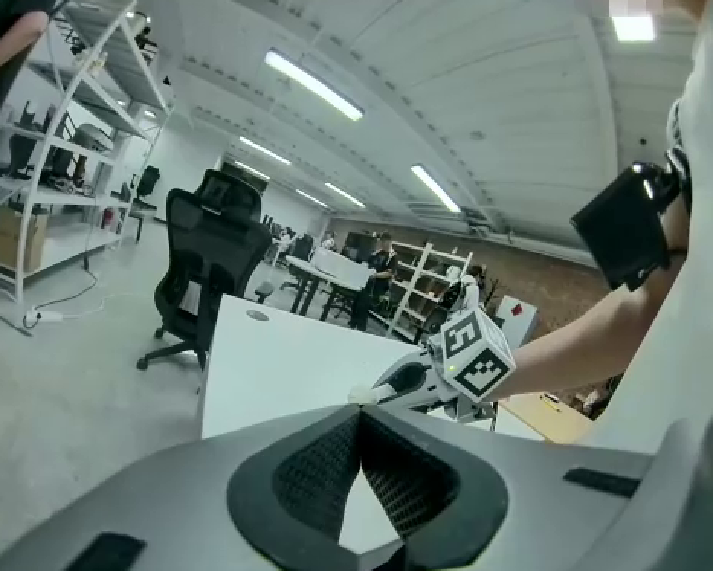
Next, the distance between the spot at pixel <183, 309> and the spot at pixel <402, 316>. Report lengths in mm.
3936 mm.
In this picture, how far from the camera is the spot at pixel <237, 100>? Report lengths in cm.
311.7 cm.
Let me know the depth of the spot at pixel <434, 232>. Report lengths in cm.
485.5 cm.
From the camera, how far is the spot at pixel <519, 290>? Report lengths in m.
3.299 m.
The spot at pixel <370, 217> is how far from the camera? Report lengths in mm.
5412 mm.
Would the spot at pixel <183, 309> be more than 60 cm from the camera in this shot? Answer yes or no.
Yes.
